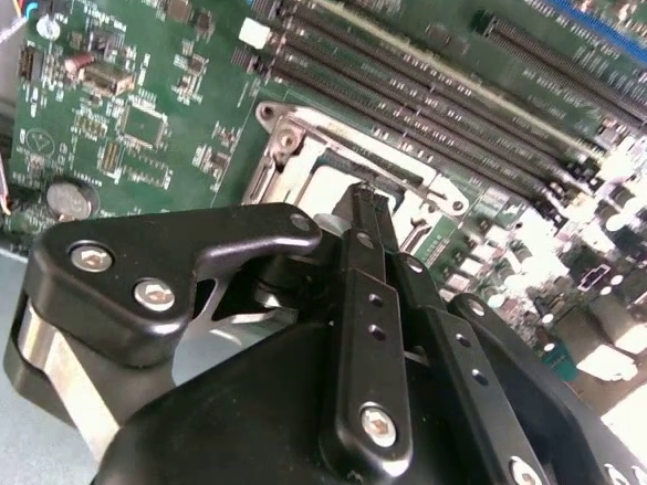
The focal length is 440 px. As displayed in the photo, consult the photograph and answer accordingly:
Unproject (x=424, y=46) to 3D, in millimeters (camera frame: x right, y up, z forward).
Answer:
(38, 74, 163)

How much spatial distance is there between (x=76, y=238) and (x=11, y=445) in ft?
0.425

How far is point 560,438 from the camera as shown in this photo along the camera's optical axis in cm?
9.0

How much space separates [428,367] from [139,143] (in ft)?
0.517

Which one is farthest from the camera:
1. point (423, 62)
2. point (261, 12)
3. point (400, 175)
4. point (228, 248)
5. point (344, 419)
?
point (400, 175)

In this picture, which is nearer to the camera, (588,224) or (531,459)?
(531,459)

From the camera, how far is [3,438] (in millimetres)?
158

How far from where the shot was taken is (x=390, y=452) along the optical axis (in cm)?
6.3

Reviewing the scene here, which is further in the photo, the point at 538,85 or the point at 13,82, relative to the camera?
the point at 13,82

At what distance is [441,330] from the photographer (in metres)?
0.096

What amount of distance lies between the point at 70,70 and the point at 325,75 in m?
0.096

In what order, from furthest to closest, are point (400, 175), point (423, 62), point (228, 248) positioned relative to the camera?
point (400, 175)
point (423, 62)
point (228, 248)

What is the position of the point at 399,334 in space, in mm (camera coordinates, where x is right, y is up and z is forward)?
(15, -19, 89)

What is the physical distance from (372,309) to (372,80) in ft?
0.355

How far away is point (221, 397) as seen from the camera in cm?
6.6

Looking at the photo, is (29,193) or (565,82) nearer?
(565,82)

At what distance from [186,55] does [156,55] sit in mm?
12

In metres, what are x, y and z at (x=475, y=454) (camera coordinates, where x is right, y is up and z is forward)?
(0.024, -0.034, 0.070)

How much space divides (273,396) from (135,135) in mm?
156

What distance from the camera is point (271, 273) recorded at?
0.112 meters

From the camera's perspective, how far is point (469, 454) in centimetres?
7.2

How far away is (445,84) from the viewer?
6.61 inches

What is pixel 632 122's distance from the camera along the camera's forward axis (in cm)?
16.7
